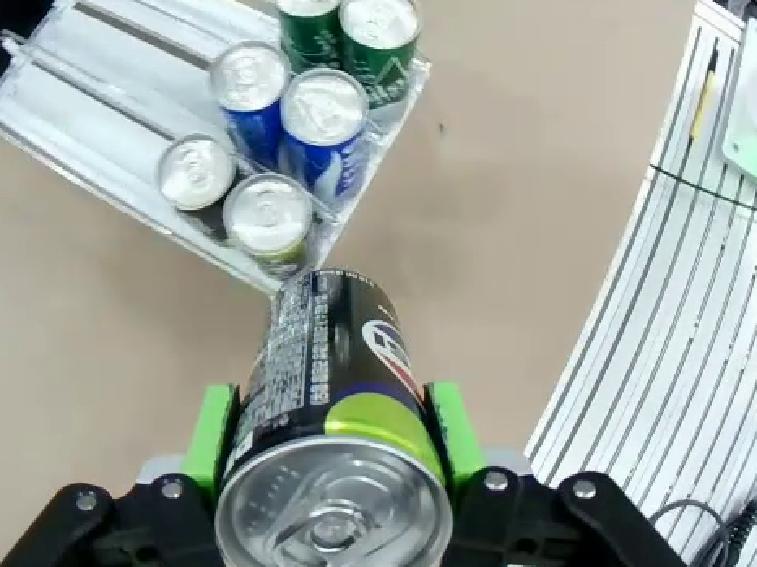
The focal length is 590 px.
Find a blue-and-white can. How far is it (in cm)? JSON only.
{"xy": [324, 103], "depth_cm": 35.0}
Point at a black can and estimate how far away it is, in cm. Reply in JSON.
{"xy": [335, 478], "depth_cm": 10.5}
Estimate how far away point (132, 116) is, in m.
0.501
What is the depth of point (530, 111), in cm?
49.6
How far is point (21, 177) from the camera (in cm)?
49.8
